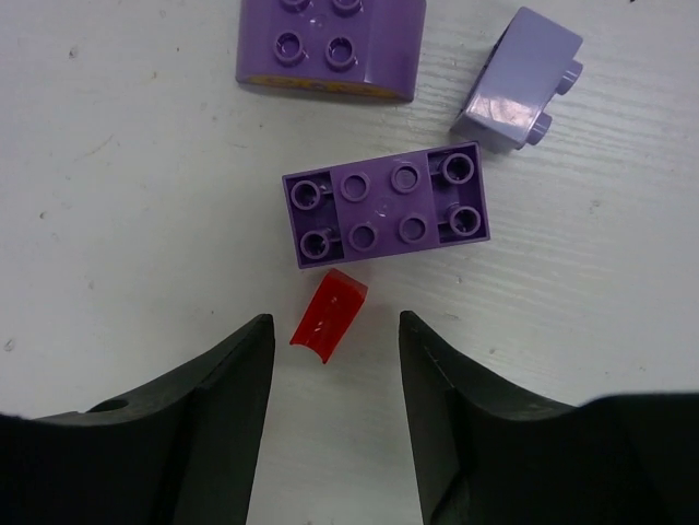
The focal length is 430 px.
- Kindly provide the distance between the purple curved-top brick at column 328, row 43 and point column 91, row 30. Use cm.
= 9.6
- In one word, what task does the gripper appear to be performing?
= Grasping
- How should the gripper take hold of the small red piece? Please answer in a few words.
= Grip it gently by its sides
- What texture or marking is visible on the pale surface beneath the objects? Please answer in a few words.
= Faint wood-grain lines and small specks
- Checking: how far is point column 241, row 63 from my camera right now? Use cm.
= 14.2
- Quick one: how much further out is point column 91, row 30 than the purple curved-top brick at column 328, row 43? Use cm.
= 3.0
